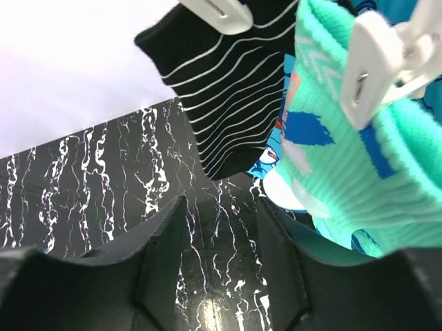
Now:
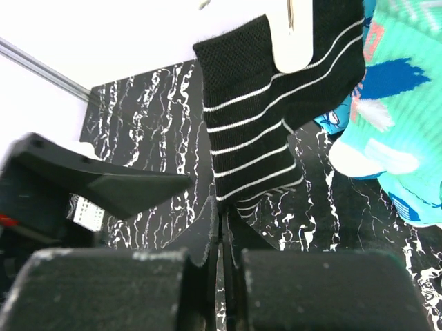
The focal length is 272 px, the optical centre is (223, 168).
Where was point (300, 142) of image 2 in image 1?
[235, 199]
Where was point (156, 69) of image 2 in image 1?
[63, 137]
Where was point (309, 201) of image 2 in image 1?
[257, 261]
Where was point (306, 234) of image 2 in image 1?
[262, 299]
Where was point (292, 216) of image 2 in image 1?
[243, 282]
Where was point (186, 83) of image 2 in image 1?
[101, 150]
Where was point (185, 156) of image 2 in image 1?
[113, 234]
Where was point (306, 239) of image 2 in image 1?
[263, 305]
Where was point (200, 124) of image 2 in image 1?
[124, 194]
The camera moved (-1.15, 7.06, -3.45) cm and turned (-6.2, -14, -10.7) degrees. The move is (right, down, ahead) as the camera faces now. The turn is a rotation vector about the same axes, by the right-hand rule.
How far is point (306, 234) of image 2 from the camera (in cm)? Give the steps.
Match in image 1: (262, 299)
Lens distortion: small
With the camera's turn undone = (262, 299) rotated by (6.2, 14, 10.7) degrees = (306, 282)
Disparity in y = 282 - 234 = 48 px
Pixels from centre = 282 - 168 = 114 px
Depth = (focal length × move down - pixels from centre × move ahead) / disparity = (272 × 7.06 - 114 × (-3.45)) / 48 = (1920.32 - (-393.3)) / 48 = 2313.62 / 48 = 48.2 cm
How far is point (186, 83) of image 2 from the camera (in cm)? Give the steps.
Match in image 1: (101, 150)
Lens distortion: small
With the camera's turn undone = (101, 150) rotated by (6.2, 14, 10.7) degrees = (180, 107)
Disparity in y = 107 - 83 = 24 px
Pixels from centre = 107 - 168 = -61 px
Depth = (focal length × move down - pixels from centre × move ahead) / disparity = (272 × 7.06 - (-61) × (-3.45)) / 24 = (1920.32 - 210.45) / 24 = 1709.87 / 24 = 71.2 cm
